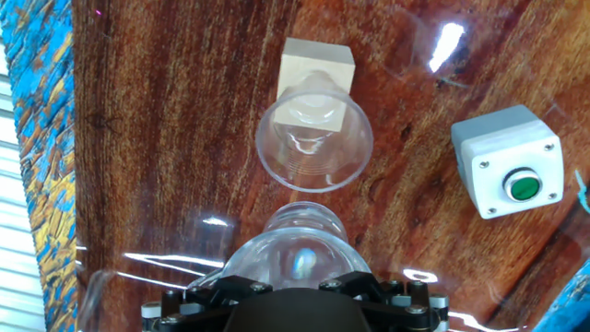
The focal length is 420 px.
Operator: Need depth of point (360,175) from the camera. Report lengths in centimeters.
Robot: 46.0 centimeters or so.
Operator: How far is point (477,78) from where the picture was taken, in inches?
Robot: Roughly 15.7 inches.
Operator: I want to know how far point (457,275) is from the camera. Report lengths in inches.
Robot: Roughly 20.8 inches from the viewpoint.
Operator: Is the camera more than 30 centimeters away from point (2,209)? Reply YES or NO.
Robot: YES
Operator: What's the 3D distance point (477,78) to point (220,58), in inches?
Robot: Straight line: 9.7 inches.
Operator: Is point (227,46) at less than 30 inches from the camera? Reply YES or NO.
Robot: YES
